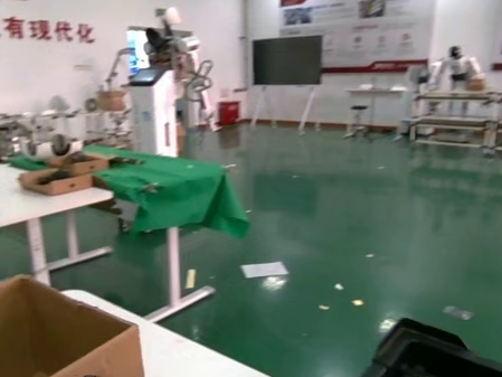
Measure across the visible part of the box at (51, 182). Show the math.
Actual span ≈ 28.7 cm
Edge pixels: (20, 182), (92, 182)
Span in pixels = 92 - 20 = 72 px
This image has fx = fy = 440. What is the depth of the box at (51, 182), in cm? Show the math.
Depth = focal length · actual span / span in pixels = 440 · 28.7 / 72 = 175.4 cm
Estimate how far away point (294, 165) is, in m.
5.658
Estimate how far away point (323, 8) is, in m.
7.632
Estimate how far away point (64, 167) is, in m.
1.979
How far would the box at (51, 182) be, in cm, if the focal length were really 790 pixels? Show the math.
Depth = focal length · actual span / span in pixels = 790 · 28.7 / 72 = 314.9 cm
